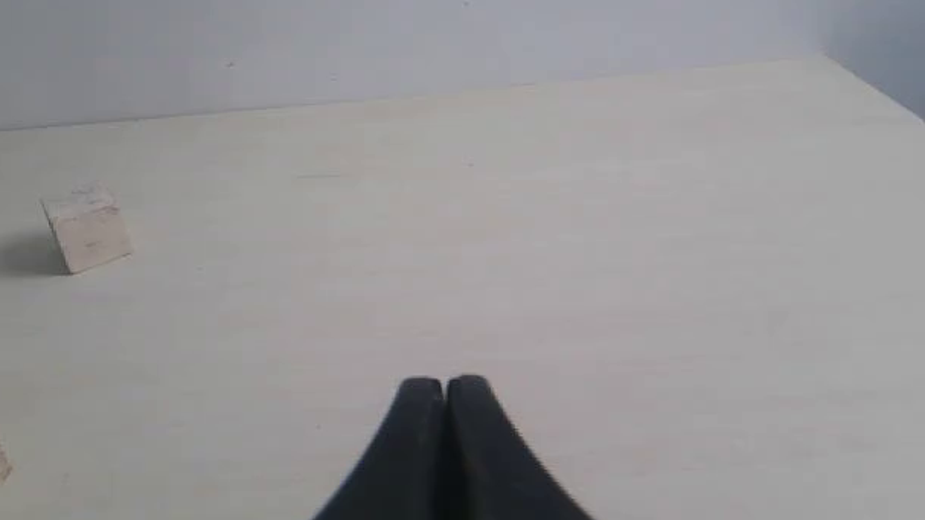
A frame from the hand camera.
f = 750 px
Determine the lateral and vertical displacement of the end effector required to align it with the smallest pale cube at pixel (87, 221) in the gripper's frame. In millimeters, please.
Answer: Left by 215 mm; down by 90 mm.
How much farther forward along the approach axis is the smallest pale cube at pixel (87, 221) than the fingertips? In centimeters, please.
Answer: 34.5 cm.
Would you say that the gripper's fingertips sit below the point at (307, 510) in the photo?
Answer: No.
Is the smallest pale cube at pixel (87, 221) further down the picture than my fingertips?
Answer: No.
